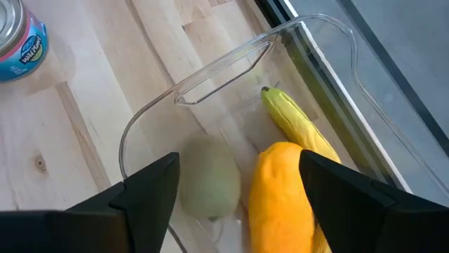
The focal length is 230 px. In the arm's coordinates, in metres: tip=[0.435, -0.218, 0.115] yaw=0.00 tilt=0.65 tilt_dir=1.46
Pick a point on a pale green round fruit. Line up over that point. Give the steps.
Pale green round fruit: at (211, 184)
Going straight down, the gripper lands at: (223, 177)
Offset right in the image ≈ -0.011 m
Offset up in the image ≈ -0.006 m
Image right, in the arm's axes = (cos(yaw), sin(yaw)) = (cos(0.00), sin(0.00)) = (1.000, 0.000)
Image up, in the arm's axes = (-sin(yaw), cos(yaw)) = (0.000, 1.000)
Move = offset right · image right + offset up · image up = -0.011 · (1.000, 0.000) + (-0.006) · (0.000, 1.000) = (-0.011, -0.006) m
Target = tip + move = (0.435, -0.218) + (-0.011, -0.006) = (0.424, -0.224) m
Length of the move = √((-0.011)² + (-0.006)²) = 0.013 m
Lined up before moving (within 0.02 m)? 0.013 < 0.02, so yes
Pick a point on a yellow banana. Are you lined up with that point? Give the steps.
Yellow banana: at (295, 119)
Going straight down, the gripper lands at: (223, 177)
Offset right in the image ≈ 0.063 m
Offset up in the image ≈ 0.050 m
Image right, in the arm's axes = (cos(yaw), sin(yaw)) = (cos(0.00), sin(0.00)) = (1.000, 0.000)
Image up, in the arm's axes = (-sin(yaw), cos(yaw)) = (0.000, 1.000)
Move = offset right · image right + offset up · image up = 0.063 · (1.000, 0.000) + 0.050 · (0.000, 1.000) = (0.063, 0.050) m
Target = tip + move = (0.435, -0.218) + (0.063, 0.050) = (0.498, -0.168) m
Length of the move = √(0.063² + 0.050²) = 0.080 m
Lined up (within 0.02 m)? 0.080 ≥ 0.02, so no
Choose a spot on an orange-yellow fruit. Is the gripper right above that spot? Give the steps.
Orange-yellow fruit: at (280, 190)
Going straight down, the gripper lands at: (223, 177)
Offset right in the image ≈ 0.041 m
Offset up in the image ≈ -0.011 m
Image right, in the arm's axes = (cos(yaw), sin(yaw)) = (cos(0.00), sin(0.00)) = (1.000, 0.000)
Image up, in the arm's axes = (-sin(yaw), cos(yaw)) = (0.000, 1.000)
Move = offset right · image right + offset up · image up = 0.041 · (1.000, 0.000) + (-0.011) · (0.000, 1.000) = (0.041, -0.011) m
Target = tip + move = (0.435, -0.218) + (0.041, -0.011) = (0.476, -0.229) m
Length of the move = √(0.041² + (-0.011)²) = 0.042 m
Lined up (within 0.02 m)? 0.042 ≥ 0.02, so no
